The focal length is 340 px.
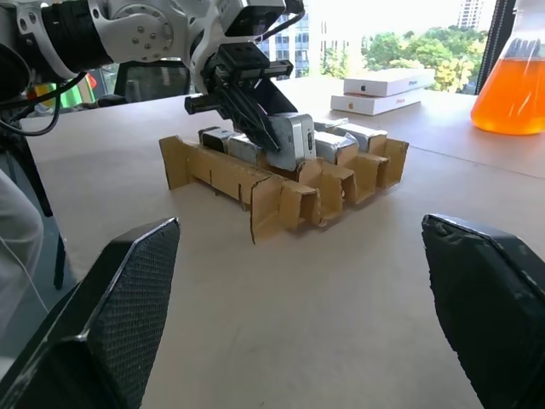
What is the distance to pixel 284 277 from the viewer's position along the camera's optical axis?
20.3cm

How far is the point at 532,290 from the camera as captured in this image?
0.199ft

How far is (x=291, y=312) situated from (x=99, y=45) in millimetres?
281

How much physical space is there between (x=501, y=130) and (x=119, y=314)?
0.508 metres

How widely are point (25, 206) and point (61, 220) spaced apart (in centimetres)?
63.0

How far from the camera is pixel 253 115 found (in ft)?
0.842

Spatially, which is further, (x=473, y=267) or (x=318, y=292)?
(x=318, y=292)

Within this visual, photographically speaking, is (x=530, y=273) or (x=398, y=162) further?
(x=398, y=162)

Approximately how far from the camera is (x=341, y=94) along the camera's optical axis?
22.69 inches

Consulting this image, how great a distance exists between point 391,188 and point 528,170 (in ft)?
0.473

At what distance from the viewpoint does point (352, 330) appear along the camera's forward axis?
16.4 cm

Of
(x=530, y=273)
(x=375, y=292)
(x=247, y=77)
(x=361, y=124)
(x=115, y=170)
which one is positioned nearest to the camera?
(x=530, y=273)

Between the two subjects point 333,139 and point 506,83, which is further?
point 506,83

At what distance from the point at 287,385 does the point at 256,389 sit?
1.3 cm

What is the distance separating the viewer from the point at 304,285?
0.196m

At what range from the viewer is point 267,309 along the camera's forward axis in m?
0.179

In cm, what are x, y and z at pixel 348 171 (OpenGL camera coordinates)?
(6.0, 2.4, -25.1)

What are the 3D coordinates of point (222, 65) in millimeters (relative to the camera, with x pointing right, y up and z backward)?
(-36, 109, -264)

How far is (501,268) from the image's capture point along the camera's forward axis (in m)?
0.066

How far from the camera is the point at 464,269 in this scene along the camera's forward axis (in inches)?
3.01

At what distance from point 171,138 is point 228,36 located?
99mm

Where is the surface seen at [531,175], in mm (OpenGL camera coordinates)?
(250, 27, -315)

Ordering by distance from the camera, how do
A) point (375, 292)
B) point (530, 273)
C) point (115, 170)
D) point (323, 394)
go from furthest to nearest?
point (115, 170), point (375, 292), point (323, 394), point (530, 273)
